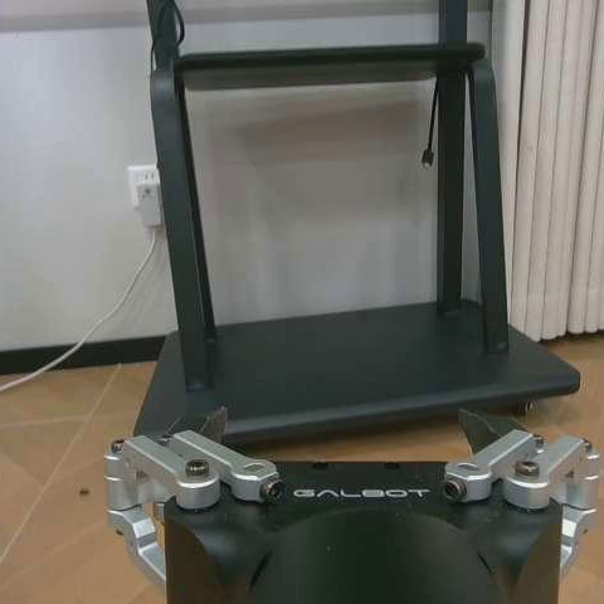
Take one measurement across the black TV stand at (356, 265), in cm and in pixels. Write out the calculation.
Physical size ~ 55.0 cm
Edges: (356, 48), (356, 425)
Size in the image = 425 - 48 = 377 px
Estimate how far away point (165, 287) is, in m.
1.085
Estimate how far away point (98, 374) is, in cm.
107.9
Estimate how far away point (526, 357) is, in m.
0.843
